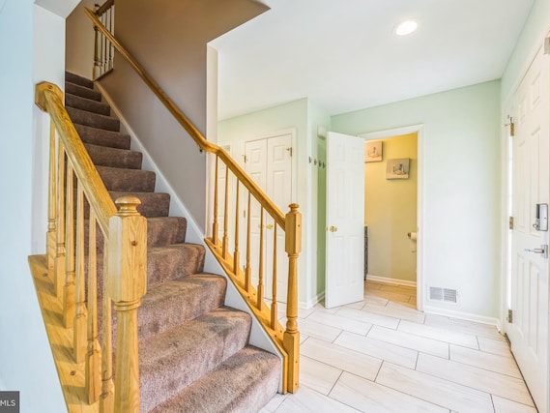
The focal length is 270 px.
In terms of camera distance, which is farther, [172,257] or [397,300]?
[397,300]

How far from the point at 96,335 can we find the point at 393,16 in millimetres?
2397

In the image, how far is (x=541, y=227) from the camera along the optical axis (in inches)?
59.6

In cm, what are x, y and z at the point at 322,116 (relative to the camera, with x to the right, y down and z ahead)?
(59, -113, 344)

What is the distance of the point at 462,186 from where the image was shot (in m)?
2.87

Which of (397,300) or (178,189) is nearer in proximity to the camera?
(178,189)

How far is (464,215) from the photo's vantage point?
2862 millimetres

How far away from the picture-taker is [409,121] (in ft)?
10.3

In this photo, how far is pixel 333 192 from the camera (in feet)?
10.5

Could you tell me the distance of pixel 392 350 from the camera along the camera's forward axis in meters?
2.22

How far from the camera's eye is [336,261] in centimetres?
320

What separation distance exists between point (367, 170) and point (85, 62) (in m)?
4.65

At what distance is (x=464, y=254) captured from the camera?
2.86 metres

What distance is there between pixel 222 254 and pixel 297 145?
1.66 meters

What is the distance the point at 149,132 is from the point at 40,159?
136 centimetres

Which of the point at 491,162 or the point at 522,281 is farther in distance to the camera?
the point at 491,162

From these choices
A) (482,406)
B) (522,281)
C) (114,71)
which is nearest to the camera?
(482,406)

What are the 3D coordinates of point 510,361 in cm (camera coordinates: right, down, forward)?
(175, 115, 211)

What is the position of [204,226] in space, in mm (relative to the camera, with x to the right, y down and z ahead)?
(-578, 166, 2175)

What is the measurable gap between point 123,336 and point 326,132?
3225 millimetres

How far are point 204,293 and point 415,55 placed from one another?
8.08 ft

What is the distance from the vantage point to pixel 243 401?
54.4 inches

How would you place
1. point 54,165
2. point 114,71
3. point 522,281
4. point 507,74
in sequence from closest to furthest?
point 54,165 < point 522,281 < point 507,74 < point 114,71
